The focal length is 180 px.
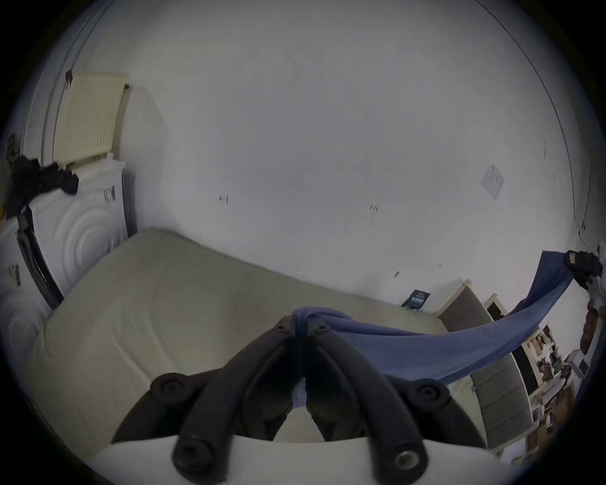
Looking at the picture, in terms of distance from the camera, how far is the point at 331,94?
524 mm

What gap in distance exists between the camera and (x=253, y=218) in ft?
2.568

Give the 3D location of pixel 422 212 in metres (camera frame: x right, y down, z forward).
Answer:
(0.572, -0.150, 0.728)

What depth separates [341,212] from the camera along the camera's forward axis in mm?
755

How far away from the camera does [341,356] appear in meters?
0.066

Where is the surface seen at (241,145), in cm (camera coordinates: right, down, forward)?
(-25.0, -39.9, 63.1)

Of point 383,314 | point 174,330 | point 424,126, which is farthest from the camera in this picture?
point 383,314

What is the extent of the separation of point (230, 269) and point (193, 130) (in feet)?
2.179

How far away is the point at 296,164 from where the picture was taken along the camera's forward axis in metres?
0.666

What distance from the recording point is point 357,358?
0.063 metres

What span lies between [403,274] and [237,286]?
867mm

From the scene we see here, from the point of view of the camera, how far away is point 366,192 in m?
0.707

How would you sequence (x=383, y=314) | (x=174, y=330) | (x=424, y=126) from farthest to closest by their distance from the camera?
(x=383, y=314) > (x=424, y=126) > (x=174, y=330)

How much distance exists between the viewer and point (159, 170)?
2.199 feet

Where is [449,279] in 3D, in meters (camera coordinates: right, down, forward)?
(0.973, 0.239, 0.914)

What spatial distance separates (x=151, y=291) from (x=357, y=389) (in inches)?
28.78

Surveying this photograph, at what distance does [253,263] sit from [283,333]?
0.834 metres

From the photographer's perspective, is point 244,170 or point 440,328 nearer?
point 244,170

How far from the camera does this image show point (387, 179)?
67.3 cm

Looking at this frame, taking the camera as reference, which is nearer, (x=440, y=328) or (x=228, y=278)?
(x=228, y=278)

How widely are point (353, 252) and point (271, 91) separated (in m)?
0.801

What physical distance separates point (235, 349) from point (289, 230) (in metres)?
0.530
